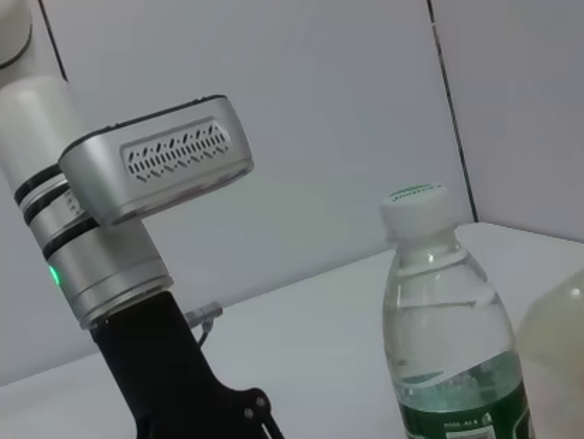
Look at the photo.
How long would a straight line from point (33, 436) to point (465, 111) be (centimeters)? Around 56.9 cm
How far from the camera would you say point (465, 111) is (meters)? Around 0.963 m
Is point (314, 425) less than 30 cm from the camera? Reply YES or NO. NO
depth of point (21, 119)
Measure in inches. Around 17.7 in
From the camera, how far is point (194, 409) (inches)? Around 17.0 in
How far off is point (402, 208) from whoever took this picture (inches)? Around 15.3 in
